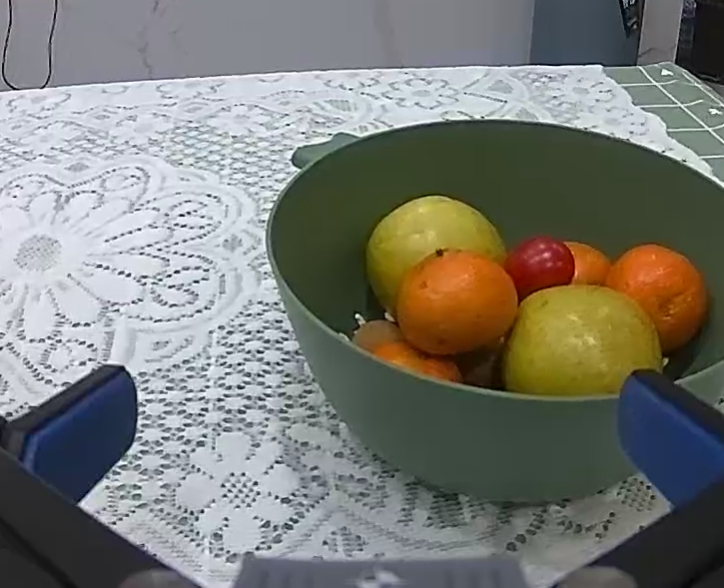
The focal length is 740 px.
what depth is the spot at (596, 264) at I'd estimate 33 cm.
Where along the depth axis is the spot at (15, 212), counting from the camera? 45 cm, roughly.
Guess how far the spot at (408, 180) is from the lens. I'd say 36 cm.
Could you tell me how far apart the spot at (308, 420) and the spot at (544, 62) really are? 145 cm or so.
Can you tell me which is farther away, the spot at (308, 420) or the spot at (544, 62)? My answer is the spot at (544, 62).
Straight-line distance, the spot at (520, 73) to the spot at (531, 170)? Roughly 33 cm.
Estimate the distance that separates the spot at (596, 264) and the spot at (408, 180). Looks like 10 cm.
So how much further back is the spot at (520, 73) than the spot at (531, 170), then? Something like 29 cm.
